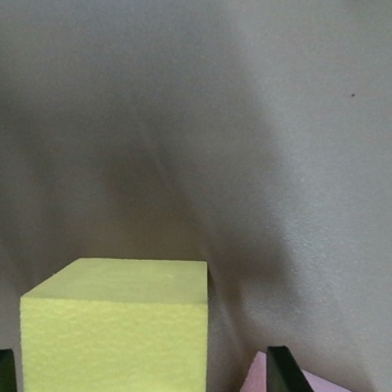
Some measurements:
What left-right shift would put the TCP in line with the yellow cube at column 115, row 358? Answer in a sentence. The off-center distance of the yellow cube at column 115, row 358 from the gripper centerline is 0.005 metres to the left.
